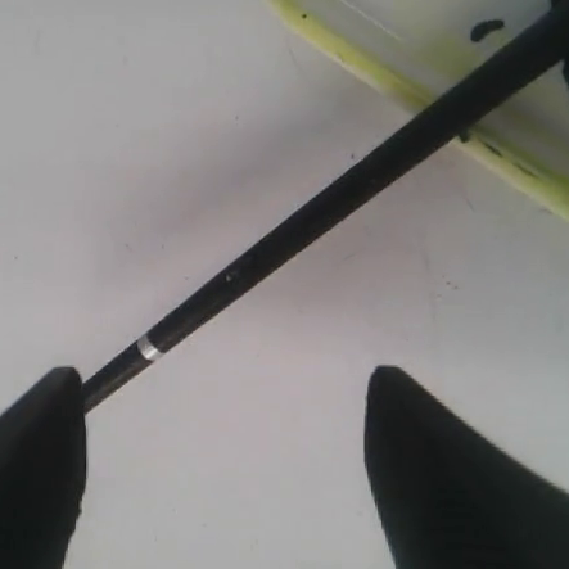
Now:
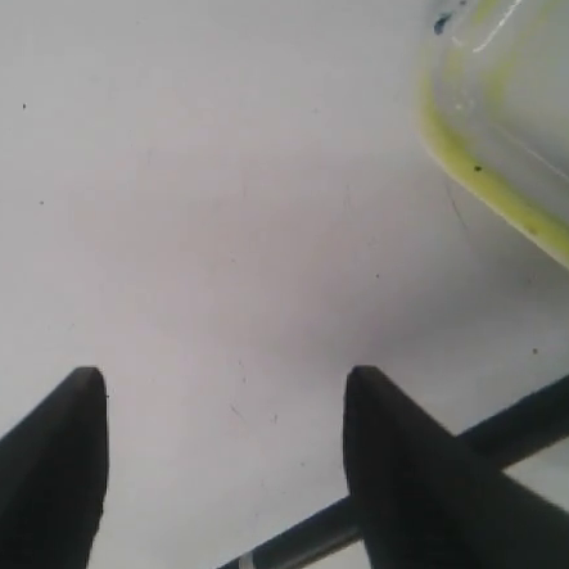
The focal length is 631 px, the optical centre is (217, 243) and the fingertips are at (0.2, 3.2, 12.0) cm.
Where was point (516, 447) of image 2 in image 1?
[329, 217]
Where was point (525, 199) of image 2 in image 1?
[338, 36]
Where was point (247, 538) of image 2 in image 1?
[145, 325]
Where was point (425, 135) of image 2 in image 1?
out of view
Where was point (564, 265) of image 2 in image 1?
[363, 80]
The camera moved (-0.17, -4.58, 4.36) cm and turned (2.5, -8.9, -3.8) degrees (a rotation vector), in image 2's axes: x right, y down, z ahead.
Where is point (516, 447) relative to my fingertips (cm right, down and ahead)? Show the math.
Match in image 1: (329, 217)
Lens distortion: small
Corrected for the turn = (329, 217) rotated by (-2.5, 8.9, 3.8) degrees = (434, 255)
Parallax in y = 255 - 447 = -192 px
Pixels from centre = 255 - 243 = 12 px
Depth = (focal length · move down - pixels from centre · move ahead) / parallax = (631 · (-4.58) - 12 · 4.36) / (-192) = (-2889.98 - 52.32) / (-192) = -2942.3 / (-192) = 15.3 cm
Right of the camera = (x - centre x) · depth / focal length = (516 - 217) · 15.3 / 631 = 7.2 cm
Down from the camera = (y - centre y) · depth / focal length = (447 - 243) · 15.3 / 631 = 4.9 cm
Offset = (right, down, depth) - fingertips = (7.2, 4.9, 15.3) - (0.2, 3.2, 12.0) = (7.0, 1.7, 3.3) cm
If I closed now, would that point be between the fingertips? no
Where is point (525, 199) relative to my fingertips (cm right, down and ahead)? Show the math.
Match in image 1: (338, 36)
Lens distortion: small
Corrected for the turn = (338, 36) rotated by (-2.5, 8.9, 3.8) degrees = (454, 70)
Parallax in y = 70 - 199 = -129 px
Pixels from centre = 70 - 243 = -173 px
Depth = (focal length · move down - pixels from centre · move ahead) / parallax = (631 · (-4.58) - (-173) · 4.36) / (-129) = (-2889.98 - (-754.28)) / (-129) = -2135.7 / (-129) = 16.6 cm
Right of the camera = (x - centre x) · depth / focal length = (525 - 217) · 16.6 / 631 = 8.1 cm
Down from the camera = (y - centre y) · depth / focal length = (199 - 243) · 16.6 / 631 = -1.2 cm
Offset = (right, down, depth) - fingertips = (8.1, -1.2, 16.6) - (0.2, 3.2, 12.0) = (7.9, -4.4, 4.6) cm
If I closed now, would that point be between the fingertips? no
